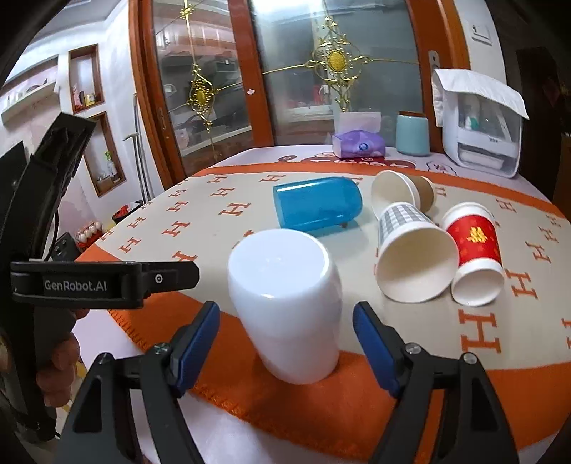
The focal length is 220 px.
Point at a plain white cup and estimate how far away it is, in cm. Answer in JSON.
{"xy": [284, 282], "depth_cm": 8.7}
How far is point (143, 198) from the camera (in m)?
1.282
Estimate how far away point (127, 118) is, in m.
0.995
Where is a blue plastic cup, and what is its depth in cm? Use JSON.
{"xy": [316, 203], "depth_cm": 24.5}
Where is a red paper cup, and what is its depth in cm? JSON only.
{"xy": [470, 286], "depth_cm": 13.2}
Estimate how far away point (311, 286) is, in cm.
8.4
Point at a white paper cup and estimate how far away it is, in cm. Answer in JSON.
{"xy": [417, 265], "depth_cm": 15.6}
